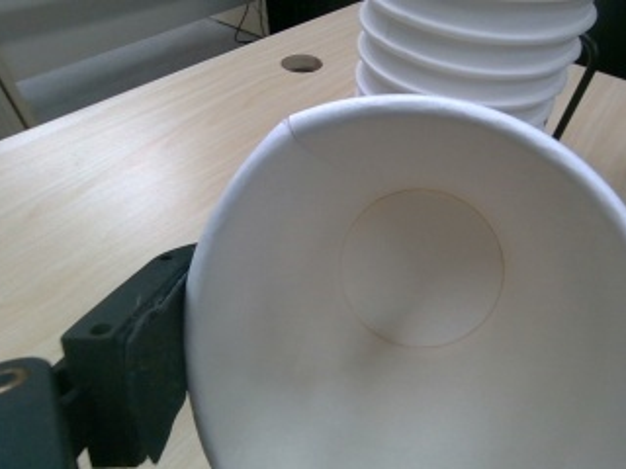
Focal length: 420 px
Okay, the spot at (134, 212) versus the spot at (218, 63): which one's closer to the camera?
That would be the spot at (134, 212).
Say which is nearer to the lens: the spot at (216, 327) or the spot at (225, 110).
It's the spot at (216, 327).
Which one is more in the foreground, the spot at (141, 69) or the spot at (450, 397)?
Looks like the spot at (450, 397).
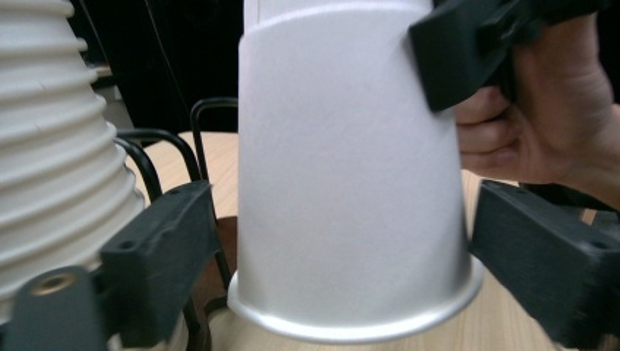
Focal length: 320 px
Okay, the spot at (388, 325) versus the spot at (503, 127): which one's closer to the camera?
That would be the spot at (388, 325).
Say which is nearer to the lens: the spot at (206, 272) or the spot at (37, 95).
It's the spot at (37, 95).
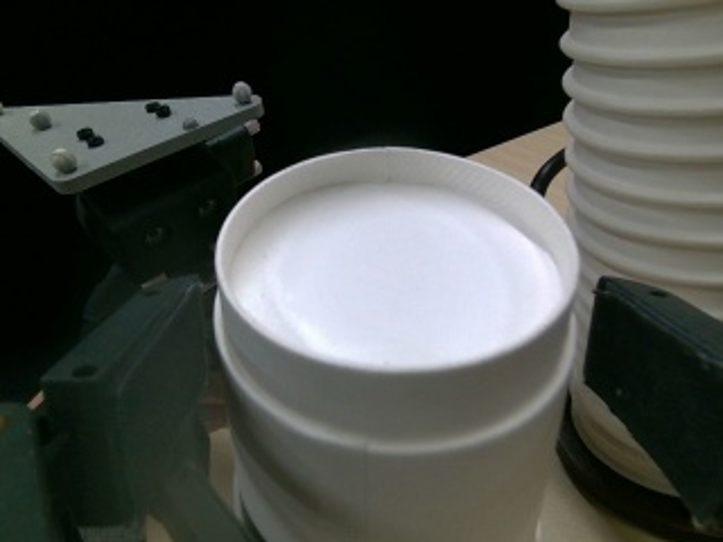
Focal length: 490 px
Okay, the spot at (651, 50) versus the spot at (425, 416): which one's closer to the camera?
That would be the spot at (425, 416).
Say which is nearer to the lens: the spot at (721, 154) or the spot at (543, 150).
It's the spot at (721, 154).
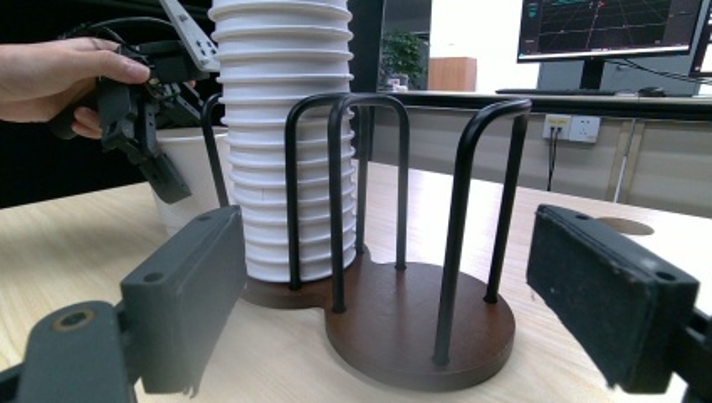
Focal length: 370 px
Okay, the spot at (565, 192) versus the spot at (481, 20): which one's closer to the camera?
That would be the spot at (565, 192).
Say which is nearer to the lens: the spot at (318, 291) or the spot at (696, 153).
It's the spot at (318, 291).
